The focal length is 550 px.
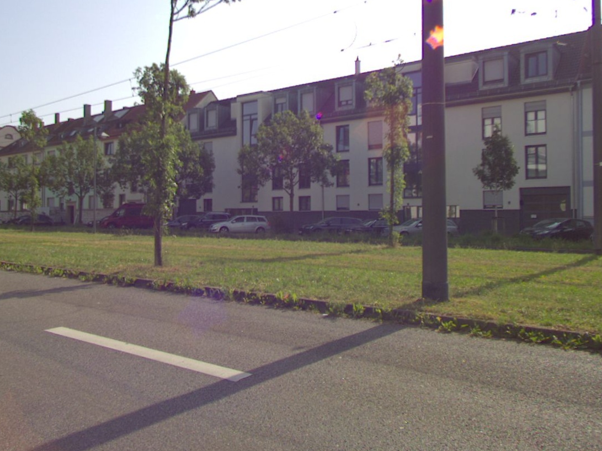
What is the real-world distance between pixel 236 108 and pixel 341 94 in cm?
1106

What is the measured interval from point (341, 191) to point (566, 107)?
16.7 meters

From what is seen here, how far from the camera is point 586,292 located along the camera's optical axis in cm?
902

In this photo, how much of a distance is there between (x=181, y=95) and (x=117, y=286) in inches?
775

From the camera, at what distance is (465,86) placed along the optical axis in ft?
136

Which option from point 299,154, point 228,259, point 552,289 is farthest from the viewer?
point 299,154

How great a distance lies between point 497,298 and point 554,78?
3367 centimetres

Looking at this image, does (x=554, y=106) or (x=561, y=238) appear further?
(x=554, y=106)

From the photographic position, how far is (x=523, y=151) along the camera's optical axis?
38.2 metres

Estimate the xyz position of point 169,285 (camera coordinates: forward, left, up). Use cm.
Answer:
(970, 237, -104)

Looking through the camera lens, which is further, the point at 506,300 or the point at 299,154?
the point at 299,154

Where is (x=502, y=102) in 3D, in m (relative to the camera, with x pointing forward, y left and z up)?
(38.79, -13.40, 8.08)

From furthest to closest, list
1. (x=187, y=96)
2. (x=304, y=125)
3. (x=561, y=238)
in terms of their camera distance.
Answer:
1. (x=304, y=125)
2. (x=187, y=96)
3. (x=561, y=238)

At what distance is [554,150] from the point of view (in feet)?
122

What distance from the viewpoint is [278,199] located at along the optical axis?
1945 inches

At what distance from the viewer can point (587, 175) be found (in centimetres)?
3619

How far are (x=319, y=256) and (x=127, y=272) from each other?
7.34 metres

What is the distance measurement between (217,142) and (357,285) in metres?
45.9

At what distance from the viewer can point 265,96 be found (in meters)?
50.8

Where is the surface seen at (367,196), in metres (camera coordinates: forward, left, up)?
(44.54, -5.08, 2.31)

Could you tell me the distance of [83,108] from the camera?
72.2 m

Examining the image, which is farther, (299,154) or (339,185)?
(339,185)

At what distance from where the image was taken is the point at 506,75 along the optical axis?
1543 inches
